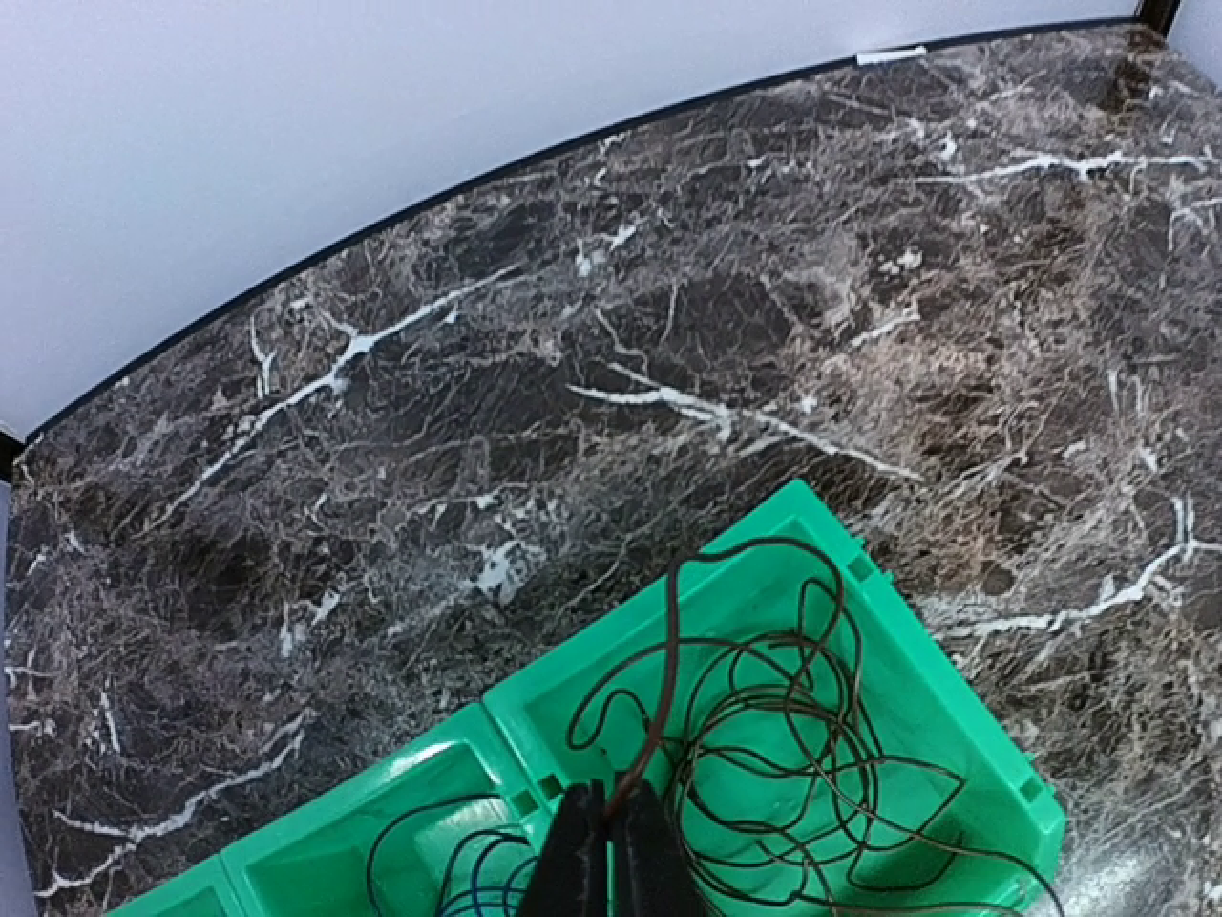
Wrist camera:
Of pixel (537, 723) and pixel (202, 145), pixel (537, 723) is lower.
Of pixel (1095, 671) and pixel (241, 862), pixel (1095, 671) is lower.
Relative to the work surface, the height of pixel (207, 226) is 4.9 centimeters.
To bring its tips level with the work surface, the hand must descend 16.6 centimeters.
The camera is 27.1 centimeters above the work surface.
